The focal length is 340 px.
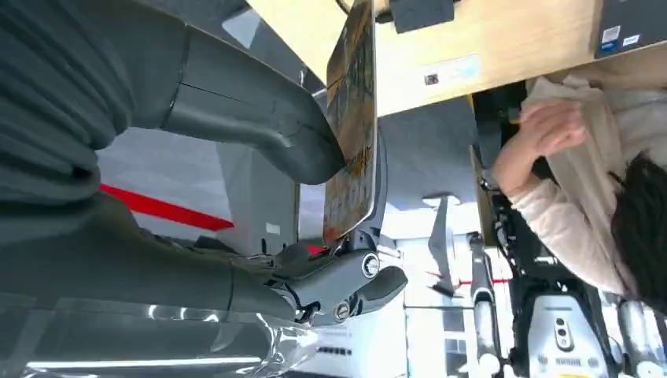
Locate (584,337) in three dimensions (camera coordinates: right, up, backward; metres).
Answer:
(1.060, -0.617, -1.423)

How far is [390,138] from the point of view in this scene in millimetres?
2394

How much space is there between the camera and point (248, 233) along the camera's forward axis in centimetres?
104.5

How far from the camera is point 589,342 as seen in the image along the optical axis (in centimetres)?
141.5

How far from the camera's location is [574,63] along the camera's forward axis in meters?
0.500

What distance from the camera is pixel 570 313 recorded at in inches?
57.48

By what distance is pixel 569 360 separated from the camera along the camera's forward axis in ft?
4.593

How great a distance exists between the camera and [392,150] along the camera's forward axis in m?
2.569

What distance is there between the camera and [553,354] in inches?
56.10

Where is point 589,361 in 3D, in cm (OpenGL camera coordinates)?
(105.2, -70.2, -138.7)

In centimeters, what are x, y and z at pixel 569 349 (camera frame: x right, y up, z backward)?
(99.1, -66.3, -141.5)

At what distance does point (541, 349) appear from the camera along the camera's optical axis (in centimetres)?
145.3
